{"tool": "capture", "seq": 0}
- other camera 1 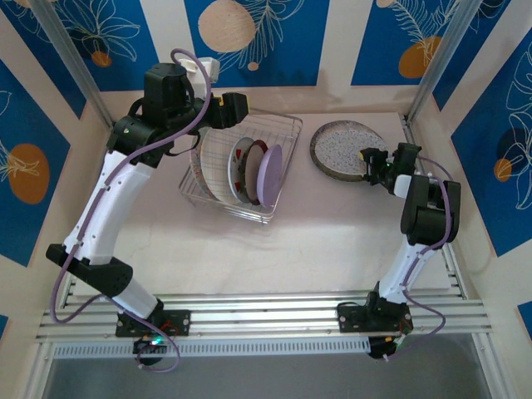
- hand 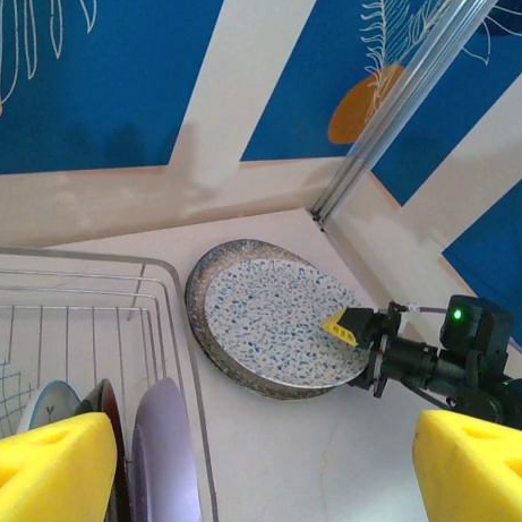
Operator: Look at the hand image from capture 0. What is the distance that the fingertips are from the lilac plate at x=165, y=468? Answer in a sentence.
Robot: From the end effector fingertips to the lilac plate at x=165, y=468 it is 25.4 centimetres.
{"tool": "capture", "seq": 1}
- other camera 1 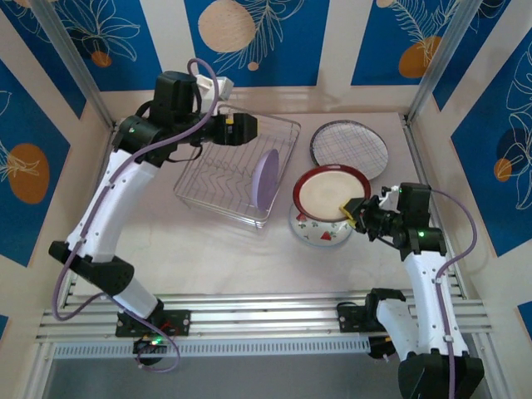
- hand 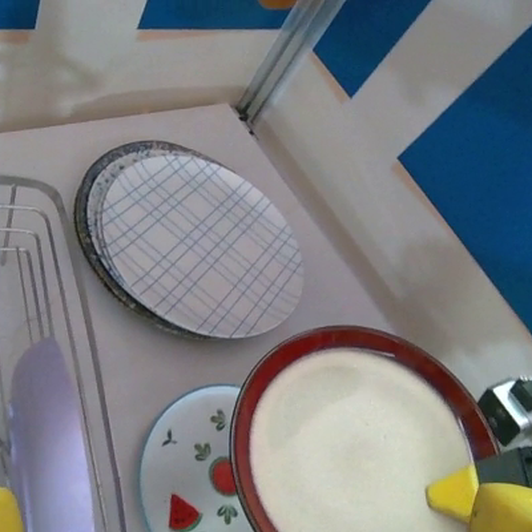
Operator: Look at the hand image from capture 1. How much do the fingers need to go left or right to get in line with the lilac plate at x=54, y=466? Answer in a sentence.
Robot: The side-to-side move that centers the gripper on the lilac plate at x=54, y=466 is 9.9 centimetres left.
